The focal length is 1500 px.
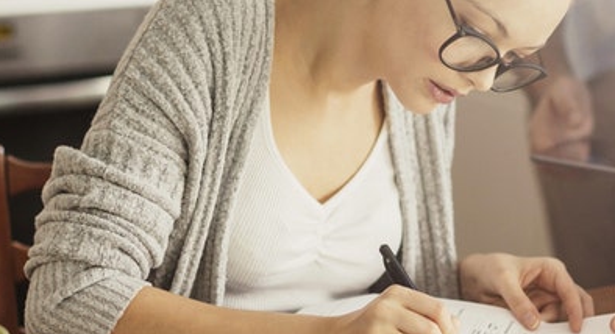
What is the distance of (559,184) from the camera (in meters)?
2.39

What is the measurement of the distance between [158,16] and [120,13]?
4.97 ft

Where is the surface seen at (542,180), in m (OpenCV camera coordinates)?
(0.39, 0.02, 2.47)

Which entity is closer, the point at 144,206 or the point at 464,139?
the point at 144,206

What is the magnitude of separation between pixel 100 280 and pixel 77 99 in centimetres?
165

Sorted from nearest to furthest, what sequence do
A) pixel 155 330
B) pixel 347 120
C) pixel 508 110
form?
pixel 155 330 → pixel 347 120 → pixel 508 110

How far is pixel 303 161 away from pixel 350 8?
18cm

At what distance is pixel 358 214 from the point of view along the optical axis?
1.70 metres

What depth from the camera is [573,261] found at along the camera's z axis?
2421mm

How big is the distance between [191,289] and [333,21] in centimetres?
33

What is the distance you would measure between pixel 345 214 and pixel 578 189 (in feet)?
2.46

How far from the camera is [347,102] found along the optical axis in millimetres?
1699

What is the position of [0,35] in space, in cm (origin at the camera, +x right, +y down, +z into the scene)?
(-60, -26, 296)

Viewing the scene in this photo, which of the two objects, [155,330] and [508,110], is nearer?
[155,330]

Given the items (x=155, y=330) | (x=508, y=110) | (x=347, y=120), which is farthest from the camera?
(x=508, y=110)

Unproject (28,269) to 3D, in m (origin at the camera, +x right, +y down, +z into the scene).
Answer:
(-0.27, 0.10, 1.48)

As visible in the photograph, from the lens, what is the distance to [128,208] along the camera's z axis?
4.72 ft

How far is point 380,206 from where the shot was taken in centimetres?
172

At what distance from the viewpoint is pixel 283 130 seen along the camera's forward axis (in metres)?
1.65

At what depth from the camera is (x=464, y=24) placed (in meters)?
1.47

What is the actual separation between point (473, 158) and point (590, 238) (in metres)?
0.80

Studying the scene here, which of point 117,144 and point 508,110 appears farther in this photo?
point 508,110

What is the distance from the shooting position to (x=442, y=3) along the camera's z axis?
1.49 metres
